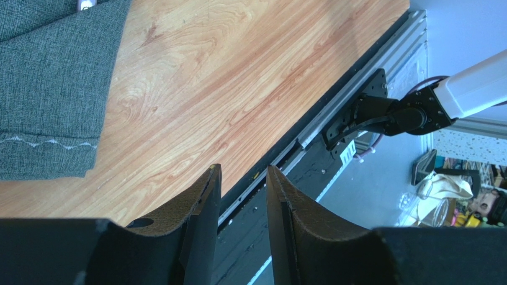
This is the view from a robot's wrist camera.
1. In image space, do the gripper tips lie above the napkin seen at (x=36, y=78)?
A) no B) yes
A
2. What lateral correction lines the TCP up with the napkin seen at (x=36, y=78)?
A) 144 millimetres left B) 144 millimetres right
A
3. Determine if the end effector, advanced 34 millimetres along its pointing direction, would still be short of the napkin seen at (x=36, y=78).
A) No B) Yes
B
